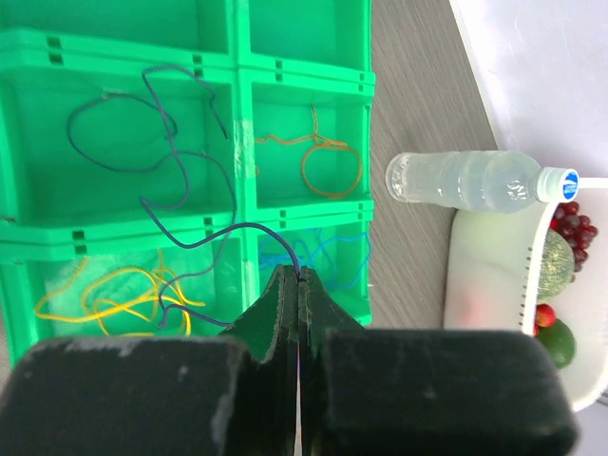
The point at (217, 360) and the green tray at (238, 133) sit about 27.6 cm from each other.
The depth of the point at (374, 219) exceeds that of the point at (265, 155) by 9.6 cm.
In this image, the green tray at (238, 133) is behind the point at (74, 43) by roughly 6.0 cm.
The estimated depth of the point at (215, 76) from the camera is 27.8 cm.
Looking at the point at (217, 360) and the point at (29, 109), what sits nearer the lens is the point at (217, 360).
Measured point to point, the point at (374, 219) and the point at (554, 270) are 26.2 cm apart.
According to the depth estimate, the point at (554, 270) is 50.6 cm from the camera.
